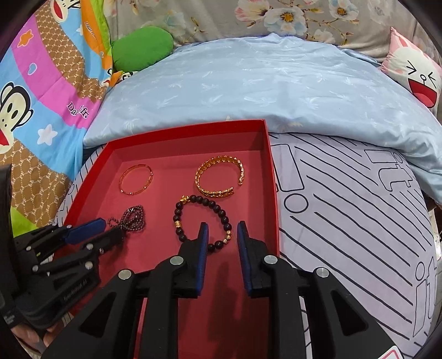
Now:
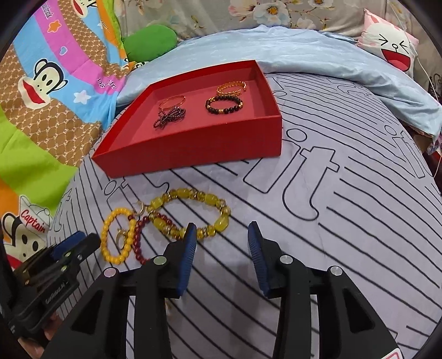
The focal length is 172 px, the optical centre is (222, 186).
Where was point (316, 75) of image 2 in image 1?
[351, 143]
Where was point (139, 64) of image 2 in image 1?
[127, 75]
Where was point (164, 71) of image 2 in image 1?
[138, 104]
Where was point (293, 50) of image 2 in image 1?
[318, 84]
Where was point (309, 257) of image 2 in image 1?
out of view
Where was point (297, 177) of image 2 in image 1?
out of view
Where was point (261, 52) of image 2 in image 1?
[273, 85]
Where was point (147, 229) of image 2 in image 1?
out of view
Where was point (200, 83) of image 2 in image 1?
[174, 149]
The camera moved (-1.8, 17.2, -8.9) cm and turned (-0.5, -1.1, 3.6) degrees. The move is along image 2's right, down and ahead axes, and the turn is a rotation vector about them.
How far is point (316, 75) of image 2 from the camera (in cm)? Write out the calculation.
Same point in image 1: (351, 143)
Lens distortion: too large to triangulate
Depth: about 28.8 cm
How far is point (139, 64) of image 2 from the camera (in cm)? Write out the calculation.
Same point in image 1: (127, 75)
Lens distortion: too large to triangulate
Depth: about 68.6 cm
